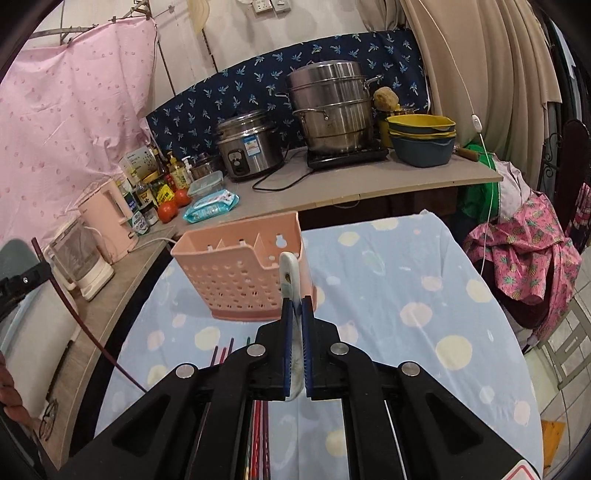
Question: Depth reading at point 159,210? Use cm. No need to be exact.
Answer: 76

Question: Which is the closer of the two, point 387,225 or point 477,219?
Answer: point 387,225

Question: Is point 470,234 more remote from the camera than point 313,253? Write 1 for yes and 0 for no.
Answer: 1

